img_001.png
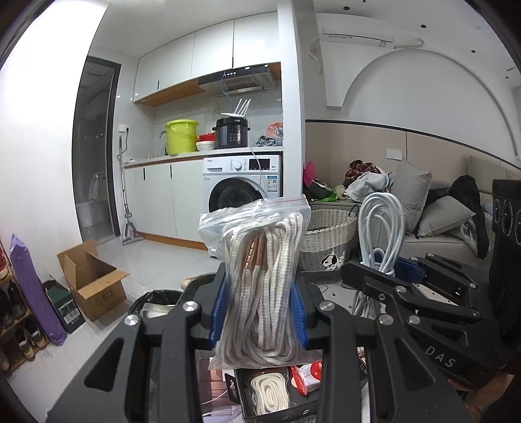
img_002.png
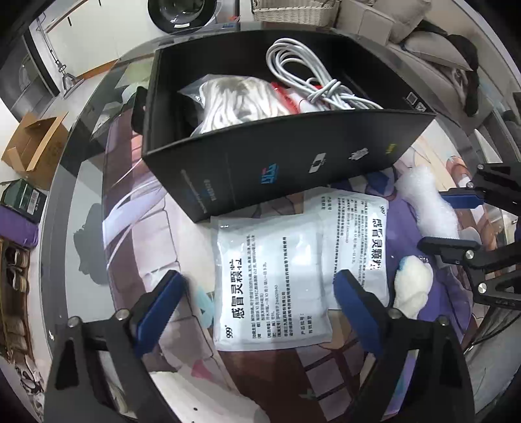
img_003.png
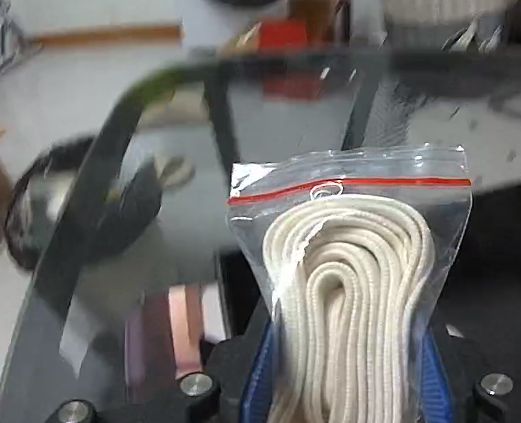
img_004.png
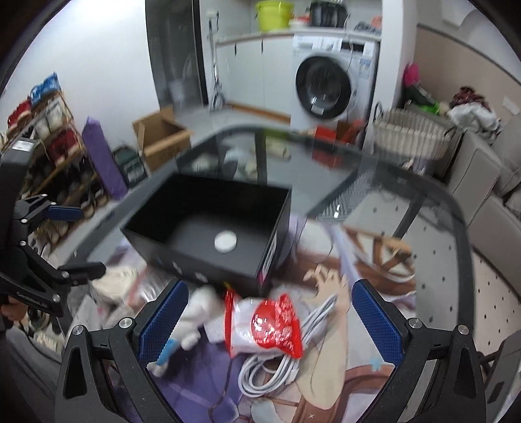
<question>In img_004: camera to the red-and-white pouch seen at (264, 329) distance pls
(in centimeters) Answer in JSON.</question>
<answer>{"answer_cm": 14}</answer>
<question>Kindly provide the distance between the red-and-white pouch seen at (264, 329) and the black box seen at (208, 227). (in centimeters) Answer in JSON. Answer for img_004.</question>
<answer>{"answer_cm": 17}</answer>
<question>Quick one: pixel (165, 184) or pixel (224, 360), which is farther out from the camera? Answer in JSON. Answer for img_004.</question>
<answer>{"answer": "pixel (165, 184)"}</answer>
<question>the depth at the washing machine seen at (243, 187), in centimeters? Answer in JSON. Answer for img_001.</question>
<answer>{"answer_cm": 134}</answer>
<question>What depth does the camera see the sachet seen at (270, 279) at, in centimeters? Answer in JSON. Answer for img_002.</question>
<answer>{"answer_cm": 11}</answer>
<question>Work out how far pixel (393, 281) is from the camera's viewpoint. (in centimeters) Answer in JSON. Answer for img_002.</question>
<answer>{"answer_cm": 12}</answer>
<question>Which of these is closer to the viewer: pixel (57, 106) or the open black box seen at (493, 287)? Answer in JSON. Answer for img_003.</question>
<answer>{"answer": "open black box seen at (493, 287)"}</answer>
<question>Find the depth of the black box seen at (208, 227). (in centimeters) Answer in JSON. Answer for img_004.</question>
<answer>{"answer_cm": 27}</answer>
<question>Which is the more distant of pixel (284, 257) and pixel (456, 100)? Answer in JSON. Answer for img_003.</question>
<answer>{"answer": "pixel (456, 100)"}</answer>
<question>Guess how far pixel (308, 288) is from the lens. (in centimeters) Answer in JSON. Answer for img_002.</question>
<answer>{"answer_cm": 11}</answer>
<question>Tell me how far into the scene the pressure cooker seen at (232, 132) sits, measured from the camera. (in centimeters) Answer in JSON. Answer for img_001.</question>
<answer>{"answer_cm": 143}</answer>
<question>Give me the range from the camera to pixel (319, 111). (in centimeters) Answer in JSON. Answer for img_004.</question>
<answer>{"answer_cm": 112}</answer>
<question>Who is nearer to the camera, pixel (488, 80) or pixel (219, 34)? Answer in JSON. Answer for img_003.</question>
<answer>{"answer": "pixel (488, 80)"}</answer>
